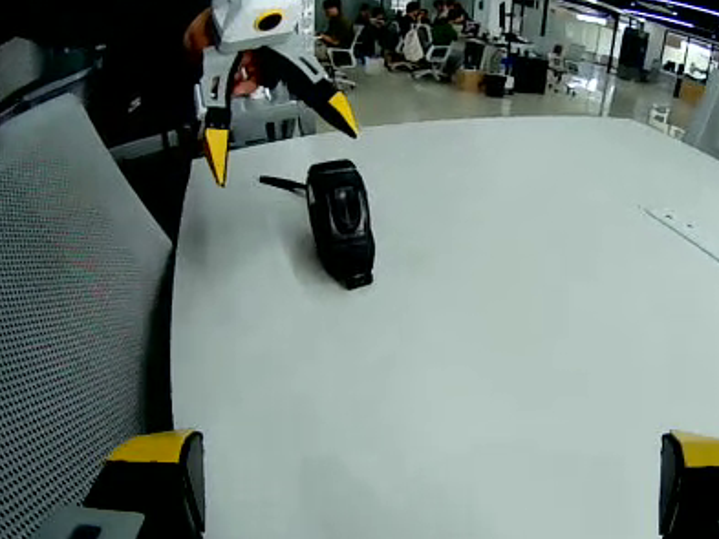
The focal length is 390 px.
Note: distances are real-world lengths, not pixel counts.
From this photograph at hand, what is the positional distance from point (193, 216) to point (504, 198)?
0.388m

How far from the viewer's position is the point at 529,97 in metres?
3.719

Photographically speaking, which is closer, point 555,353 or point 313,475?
point 313,475

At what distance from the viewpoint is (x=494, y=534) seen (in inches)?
6.25

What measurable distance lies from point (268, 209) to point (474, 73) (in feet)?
14.022

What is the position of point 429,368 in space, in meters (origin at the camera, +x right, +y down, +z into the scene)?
(0.046, 0.068, 0.255)

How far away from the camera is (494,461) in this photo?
0.638 ft

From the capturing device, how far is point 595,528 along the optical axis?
5.79 inches

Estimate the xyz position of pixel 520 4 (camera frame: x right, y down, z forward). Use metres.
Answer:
(2.143, -3.802, 4.225)

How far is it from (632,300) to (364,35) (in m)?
5.341

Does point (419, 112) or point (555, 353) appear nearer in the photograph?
point (555, 353)

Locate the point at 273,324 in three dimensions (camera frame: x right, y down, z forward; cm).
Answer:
(-6.8, 4.3, 29.7)

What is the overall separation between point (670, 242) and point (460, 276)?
0.959ft

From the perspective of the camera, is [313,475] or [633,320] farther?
[633,320]

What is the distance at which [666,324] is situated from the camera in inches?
10.22

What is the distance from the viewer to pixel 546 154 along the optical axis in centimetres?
59.1

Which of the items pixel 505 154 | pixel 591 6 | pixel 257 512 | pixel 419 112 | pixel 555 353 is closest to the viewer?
pixel 257 512

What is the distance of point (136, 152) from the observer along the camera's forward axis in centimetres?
95.4

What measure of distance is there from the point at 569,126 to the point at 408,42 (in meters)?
4.393

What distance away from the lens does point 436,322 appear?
0.291 m

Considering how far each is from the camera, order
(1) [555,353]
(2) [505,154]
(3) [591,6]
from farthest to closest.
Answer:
(3) [591,6]
(2) [505,154]
(1) [555,353]

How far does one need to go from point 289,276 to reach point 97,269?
0.172 metres

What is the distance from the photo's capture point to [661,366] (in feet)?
0.743
